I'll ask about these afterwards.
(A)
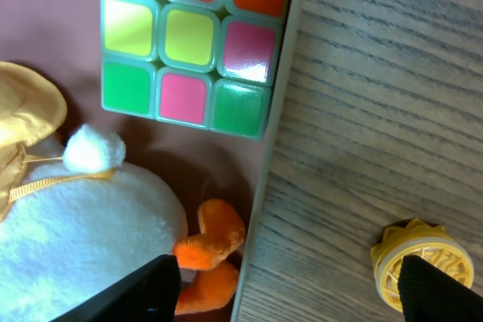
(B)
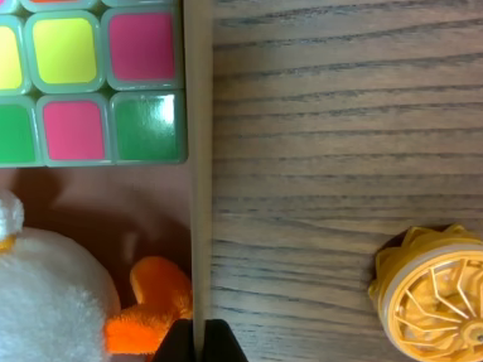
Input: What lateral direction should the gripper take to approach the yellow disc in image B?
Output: Right.
